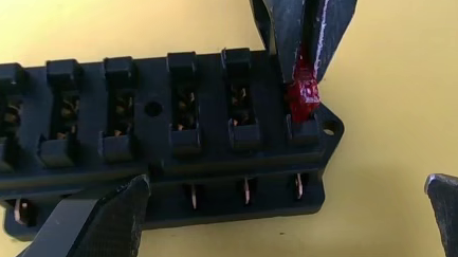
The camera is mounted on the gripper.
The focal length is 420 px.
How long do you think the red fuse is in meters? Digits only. 0.015
